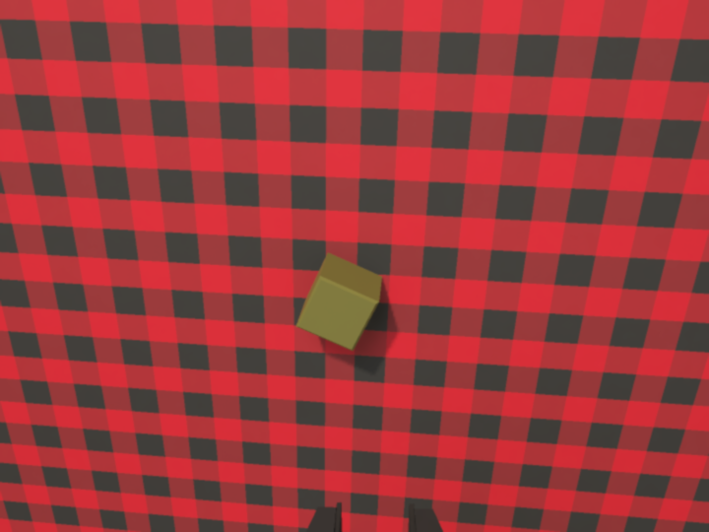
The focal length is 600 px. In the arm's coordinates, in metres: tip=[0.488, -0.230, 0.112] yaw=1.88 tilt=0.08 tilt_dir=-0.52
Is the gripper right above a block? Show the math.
Block: at (341, 301)
Spot straight below the gripper: (394, 269)
Gap right in the picture: about -0.018 m
Gap up in the picture: about -0.003 m
Picture right, in the arm's axes = (cos(yaw), sin(yaw)) = (cos(1.88), sin(1.88)) = (-0.304, 0.953)
Picture up, in the arm's axes = (-sin(yaw), cos(yaw)) = (-0.953, -0.304)
Move = gap right * picture right + gap up * picture up = -0.018 * (-0.304, 0.953) + (-0.003) * (-0.953, -0.304) = (0.008, -0.016) m
Goal = tip + move = (0.488, -0.230) + (0.008, -0.016) = (0.496, -0.246) m
Length of the move = sqrt(0.008^2 + (-0.016)^2) = 0.018 m
Lined up (within 0.02 m)? 0.018 < 0.02, so yes
